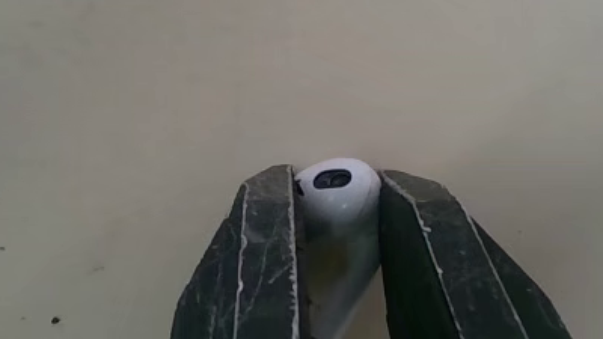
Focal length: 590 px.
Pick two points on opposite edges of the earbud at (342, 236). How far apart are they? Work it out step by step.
Physical size ≈ 2.9 cm
Edge pixels: (336, 158), (349, 323)
Size in the image = √((349 − 336)² + (323 − 158)²) = 166 px
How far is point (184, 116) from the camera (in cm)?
11.1
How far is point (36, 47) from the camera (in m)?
0.115
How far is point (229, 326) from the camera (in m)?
0.062
